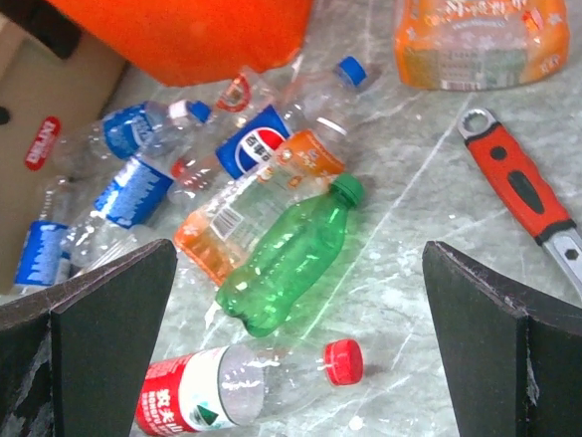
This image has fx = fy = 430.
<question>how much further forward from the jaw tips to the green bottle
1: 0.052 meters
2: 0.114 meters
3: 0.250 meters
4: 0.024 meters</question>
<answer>2</answer>
